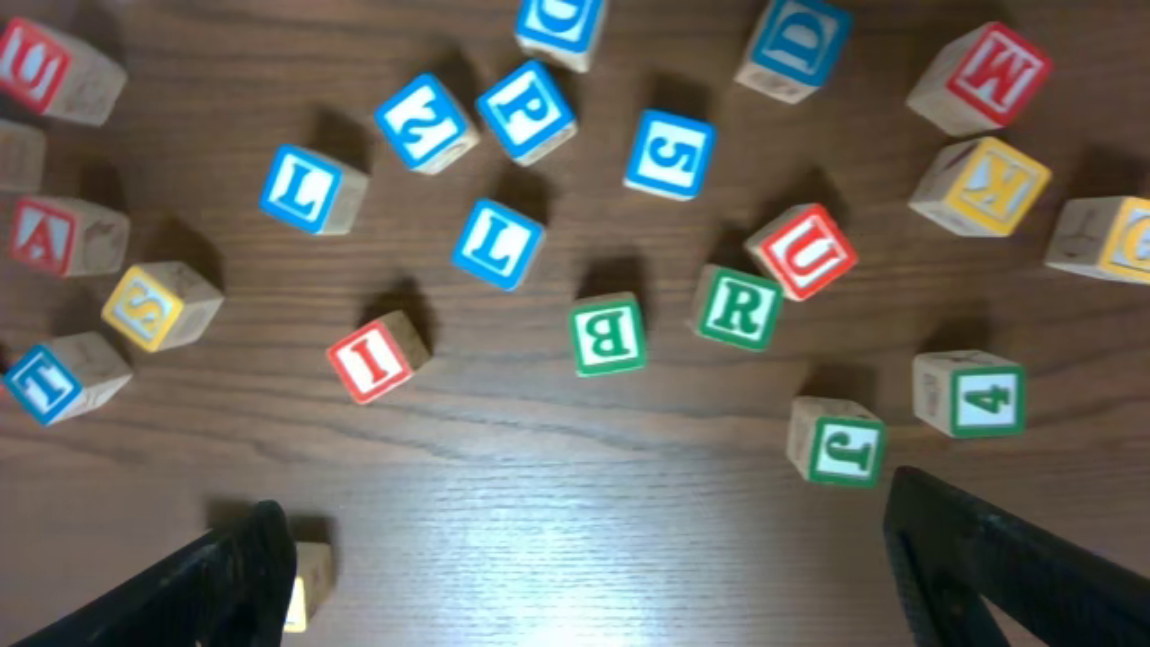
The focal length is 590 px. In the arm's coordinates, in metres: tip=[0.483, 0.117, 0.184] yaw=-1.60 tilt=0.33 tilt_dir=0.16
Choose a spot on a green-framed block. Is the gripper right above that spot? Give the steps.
Green-framed block: at (608, 340)
Going straight down, the gripper lands at: (594, 364)
Gap right in the picture ≈ 0.006 m
Gap up in the picture ≈ 0.011 m
Picture right, in the arm's axes = (cos(yaw), sin(yaw)) = (cos(-1.60), sin(-1.60)) = (-0.029, -1.000)
Picture up, in the arm's axes = (-sin(yaw), cos(yaw)) = (1.000, -0.029)
Move = gap right × picture right + gap up × picture up = 0.006 × (-0.029, -1.000) + 0.011 × (1.000, -0.029) = (0.011, -0.006) m
Goal = tip + move = (0.483, 0.117) + (0.011, -0.006) = (0.494, 0.111) m
Length of the move = √(0.011² + (-0.006)²) = 0.013 m
Lined up (within 0.02 m)? 0.013 < 0.02, so yes
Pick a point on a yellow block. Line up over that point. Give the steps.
Yellow block: at (999, 182)
Going straight down, the gripper lands at: (594, 364)
Gap right in the picture ≈ 0.161 m
Gap up in the picture ≈ 0.077 m
Picture right, in the arm's axes = (cos(yaw), sin(yaw)) = (cos(-1.60), sin(-1.60)) = (-0.029, -1.000)
Picture up, in the arm's axes = (-sin(yaw), cos(yaw)) = (1.000, -0.029)
Move = gap right × picture right + gap up × picture up = 0.161 × (-0.029, -1.000) + 0.077 × (1.000, -0.029) = (0.072, -0.163) m
Goal = tip + move = (0.483, 0.117) + (0.072, -0.163) = (0.555, -0.046) m
Length of the move = √(0.072² + (-0.163)²) = 0.178 m
Lined up before moving (within 0.02 m)? 0.178 ≥ 0.02, so no
